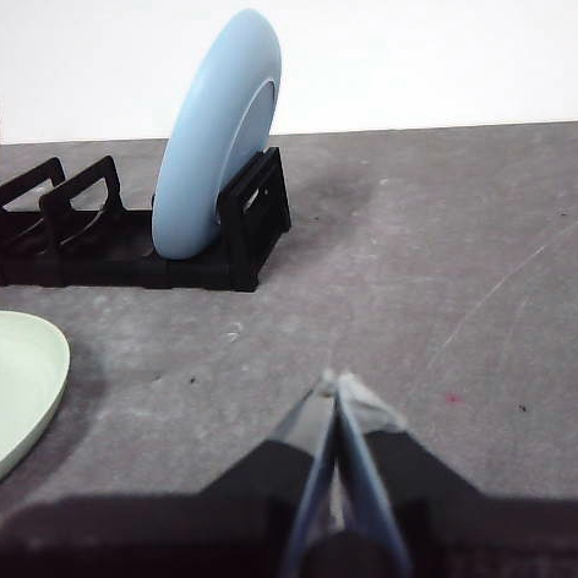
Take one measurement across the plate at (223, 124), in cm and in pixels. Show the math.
Actual size: about 18.0 cm
Edges: (169, 258), (266, 21)
Apparent size = sqrt((266 - 169)^2 + (258 - 21)^2) = 256 px
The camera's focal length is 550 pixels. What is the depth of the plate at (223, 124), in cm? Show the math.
Depth = focal length * actual size / apparent size = 550 * 18.0 / 256 = 38.7 cm
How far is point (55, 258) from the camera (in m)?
0.453
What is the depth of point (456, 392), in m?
0.315
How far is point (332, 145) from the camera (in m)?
0.719
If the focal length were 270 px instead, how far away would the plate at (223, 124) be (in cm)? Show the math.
Depth = focal length * actual size / apparent size = 270 * 18.0 / 256 = 19.0 cm
